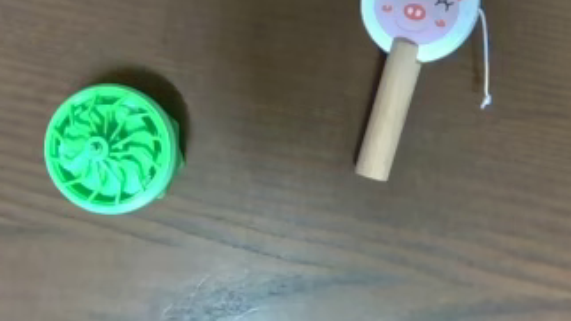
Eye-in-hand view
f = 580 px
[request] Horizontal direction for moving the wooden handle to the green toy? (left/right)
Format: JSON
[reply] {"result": "left"}
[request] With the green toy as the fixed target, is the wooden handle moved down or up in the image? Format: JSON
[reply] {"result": "down"}
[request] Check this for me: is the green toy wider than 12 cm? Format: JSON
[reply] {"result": false}
